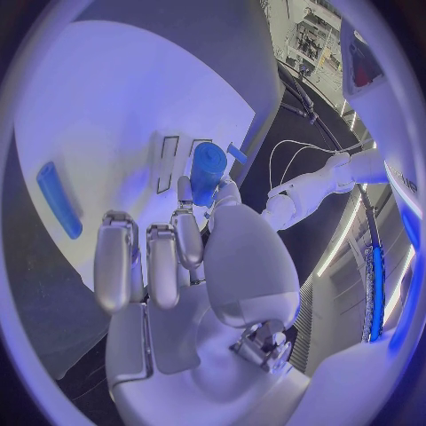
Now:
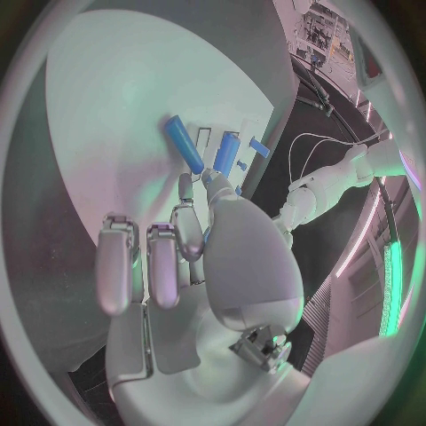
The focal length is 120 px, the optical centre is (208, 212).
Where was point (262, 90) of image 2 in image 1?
[243, 96]
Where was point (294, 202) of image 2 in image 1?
[272, 209]
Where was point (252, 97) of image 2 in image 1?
[231, 102]
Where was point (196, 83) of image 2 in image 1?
[165, 87]
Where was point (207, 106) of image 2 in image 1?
[177, 112]
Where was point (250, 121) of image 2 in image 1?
[229, 127]
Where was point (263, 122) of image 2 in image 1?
[243, 129]
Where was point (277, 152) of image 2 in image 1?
[258, 158]
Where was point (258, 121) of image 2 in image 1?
[238, 127]
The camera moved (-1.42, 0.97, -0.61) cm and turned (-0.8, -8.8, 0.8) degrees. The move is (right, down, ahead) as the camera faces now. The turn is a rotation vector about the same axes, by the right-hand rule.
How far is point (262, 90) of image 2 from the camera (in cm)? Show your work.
Match in image 1: (243, 96)
Lens distortion: too large to triangulate
Estimated depth: about 16.4 cm
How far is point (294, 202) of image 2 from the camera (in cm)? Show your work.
Match in image 1: (272, 209)
Lens distortion: too large to triangulate
Estimated depth: about 30.0 cm
